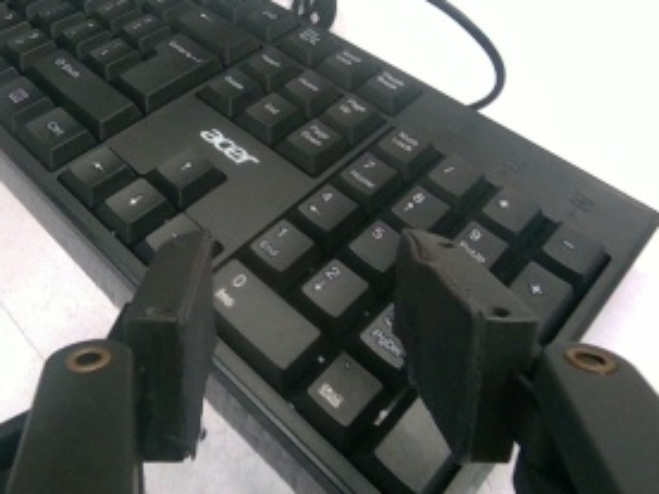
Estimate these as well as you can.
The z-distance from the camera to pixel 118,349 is 0.067 m.
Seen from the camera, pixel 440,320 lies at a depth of 0.084 m.
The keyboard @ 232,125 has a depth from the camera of 0.173 m.
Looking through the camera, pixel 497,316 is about 0.076 m away.
